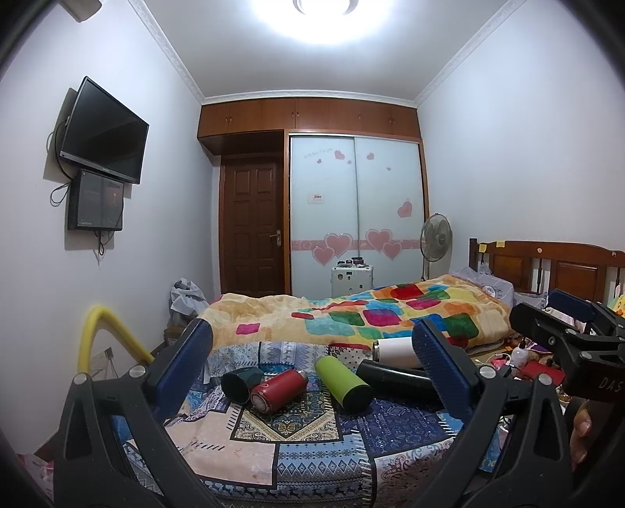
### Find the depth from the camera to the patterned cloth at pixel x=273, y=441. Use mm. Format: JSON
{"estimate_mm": 293}

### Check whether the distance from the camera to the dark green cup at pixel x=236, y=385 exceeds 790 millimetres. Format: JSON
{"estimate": false}

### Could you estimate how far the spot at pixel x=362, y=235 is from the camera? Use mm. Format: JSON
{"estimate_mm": 2401}

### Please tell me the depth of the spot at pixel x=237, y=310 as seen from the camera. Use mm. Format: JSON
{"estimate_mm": 980}

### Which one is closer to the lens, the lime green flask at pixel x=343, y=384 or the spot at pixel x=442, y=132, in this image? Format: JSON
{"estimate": "lime green flask at pixel x=343, y=384"}

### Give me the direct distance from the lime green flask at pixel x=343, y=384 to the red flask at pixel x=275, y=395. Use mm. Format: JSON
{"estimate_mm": 126}

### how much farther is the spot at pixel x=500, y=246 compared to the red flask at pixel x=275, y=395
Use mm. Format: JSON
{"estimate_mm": 917}

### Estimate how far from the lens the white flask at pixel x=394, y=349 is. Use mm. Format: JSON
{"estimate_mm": 501}

